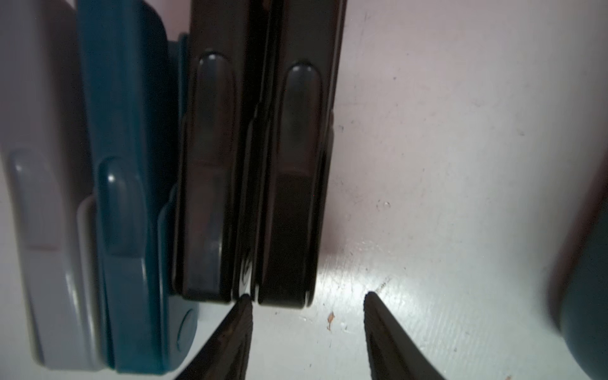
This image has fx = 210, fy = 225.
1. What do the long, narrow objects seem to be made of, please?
Smooth, shiny plastic.
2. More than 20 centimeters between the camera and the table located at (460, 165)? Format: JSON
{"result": false}
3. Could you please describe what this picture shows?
A gripper's two dark fingers reach in from the bottom over a pale surface, where long, narrow objects in grey, teal and black stand side by side on the left, with part of a dark teal object at the right edge.
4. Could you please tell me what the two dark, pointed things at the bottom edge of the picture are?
They appear to be the fingers of the gripper.
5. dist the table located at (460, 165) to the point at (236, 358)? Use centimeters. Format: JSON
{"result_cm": 12.8}
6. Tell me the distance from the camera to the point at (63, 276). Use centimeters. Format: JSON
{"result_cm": 7.9}
